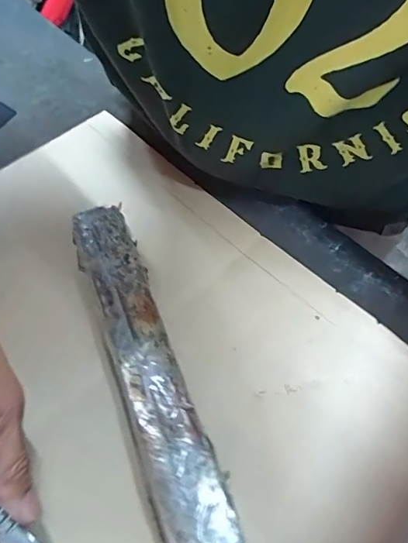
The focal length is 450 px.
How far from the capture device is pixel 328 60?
0.821ft

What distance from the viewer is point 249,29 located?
0.256 meters

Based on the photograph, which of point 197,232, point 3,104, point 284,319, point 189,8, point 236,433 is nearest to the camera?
point 189,8

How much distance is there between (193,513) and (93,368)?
138mm

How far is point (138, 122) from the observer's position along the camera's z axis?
45.1 cm

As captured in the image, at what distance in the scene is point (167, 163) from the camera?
1.388ft

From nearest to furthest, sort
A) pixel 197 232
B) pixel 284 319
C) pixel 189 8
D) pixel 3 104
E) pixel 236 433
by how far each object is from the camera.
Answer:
pixel 189 8
pixel 236 433
pixel 284 319
pixel 197 232
pixel 3 104

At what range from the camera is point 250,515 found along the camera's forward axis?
0.934 feet

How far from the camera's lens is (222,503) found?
0.841 feet

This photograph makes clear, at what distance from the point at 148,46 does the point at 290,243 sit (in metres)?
0.187

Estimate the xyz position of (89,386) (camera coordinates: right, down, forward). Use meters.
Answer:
(-0.085, 0.086, 0.345)

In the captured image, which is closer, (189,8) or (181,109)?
(189,8)

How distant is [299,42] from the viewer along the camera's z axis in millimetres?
256

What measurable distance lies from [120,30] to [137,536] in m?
0.321

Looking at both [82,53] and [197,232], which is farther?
[82,53]

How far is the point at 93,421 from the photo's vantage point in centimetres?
33.5

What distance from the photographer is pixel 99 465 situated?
1.042 ft

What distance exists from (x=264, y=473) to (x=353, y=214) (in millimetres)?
262

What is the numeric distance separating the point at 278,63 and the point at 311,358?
20.3 centimetres

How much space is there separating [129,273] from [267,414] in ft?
0.463

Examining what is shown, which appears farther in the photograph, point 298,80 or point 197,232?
point 197,232

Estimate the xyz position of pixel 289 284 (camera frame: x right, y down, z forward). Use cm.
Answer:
(6.9, 1.0, 35.4)

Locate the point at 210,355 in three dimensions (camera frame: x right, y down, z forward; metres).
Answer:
(0.006, 0.062, 0.336)
